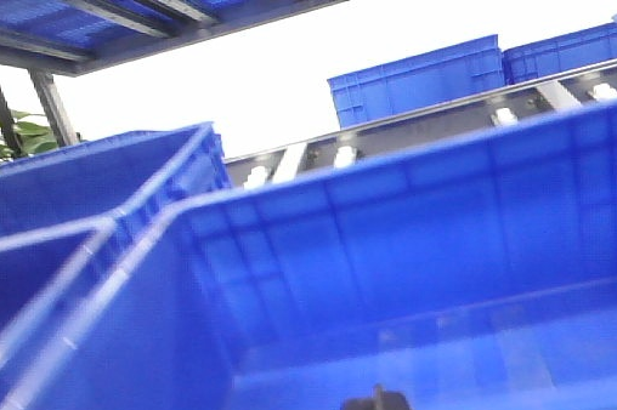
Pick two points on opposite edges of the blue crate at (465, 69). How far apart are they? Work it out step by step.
Actual size ~ 41.9 cm
Edges: (334, 103), (501, 59)
Apparent size = sqrt((501 - 334)**2 + (103 - 59)**2) = 173 px
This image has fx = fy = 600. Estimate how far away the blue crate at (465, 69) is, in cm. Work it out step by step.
Depth = focal length * actual size / apparent size = 600 * 41.9 / 173 = 145.3 cm
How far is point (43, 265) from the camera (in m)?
0.56
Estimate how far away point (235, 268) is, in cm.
55.1
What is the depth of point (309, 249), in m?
0.54
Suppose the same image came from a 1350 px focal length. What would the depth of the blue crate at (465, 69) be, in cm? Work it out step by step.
Depth = focal length * actual size / apparent size = 1350 * 41.9 / 173 = 327.0 cm
